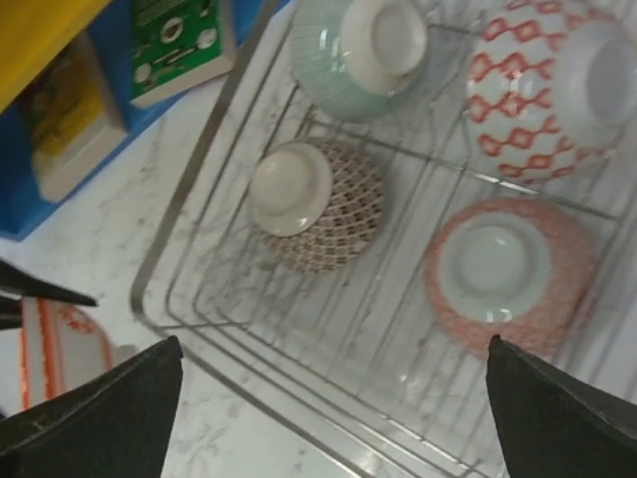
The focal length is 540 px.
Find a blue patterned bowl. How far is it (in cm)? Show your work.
Position in the image: (359, 39)
Edges: (290, 45), (427, 45)
Size in the image = 427 - 290 = 137 px
True size ≈ 9.7 cm
Distance = focal length × true size / size in the image = 540 × 9.7 / 137 = 38.2 cm
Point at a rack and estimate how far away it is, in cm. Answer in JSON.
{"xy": [339, 353], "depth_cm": 45.4}
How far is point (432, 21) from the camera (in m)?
0.476
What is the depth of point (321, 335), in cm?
46.5
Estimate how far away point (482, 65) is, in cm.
31.5
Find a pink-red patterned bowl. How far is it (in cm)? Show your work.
Position in the image: (558, 251)
Edges: (468, 351), (539, 201)
Size in the image = √((539 - 468)² + (351 - 201)²) = 166 px
True size ≈ 10.6 cm
Distance = focal length × true size / size in the image = 540 × 10.6 / 166 = 34.5 cm
